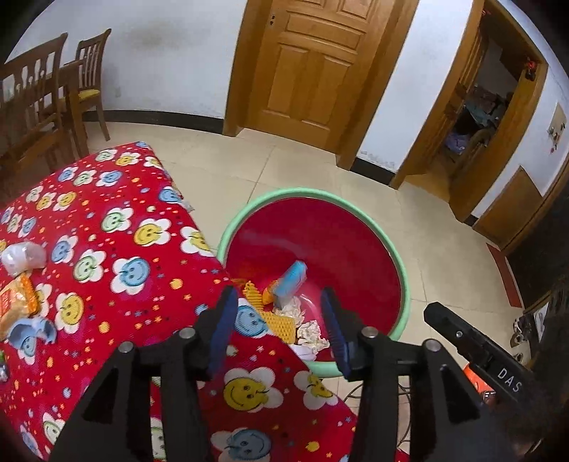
How much distance separates the camera from the spot at pixel (153, 72)? I need it in mm. -> 1100 millimeters
Camera distance of the spot at pixel (224, 170)? I need it in mm. -> 1200 millimeters
Tell me the distance between the camera and the spot at pixel (303, 117). I need it in mm. -> 1487 millimeters
Tell me which of the spot at pixel (182, 335) and the spot at pixel (376, 114) sits nearer to the lens. -> the spot at pixel (182, 335)
Estimate the camera's range to the spot at pixel (424, 258). I need it in mm. -> 1103 millimeters
Please determine how far apart the spot at pixel (182, 335) and the spot at pixel (303, 117) are. I need it in mm. -> 1704 millimeters
How far from the camera would you say the spot at pixel (300, 184) is? I need it in mm. -> 1261 millimeters
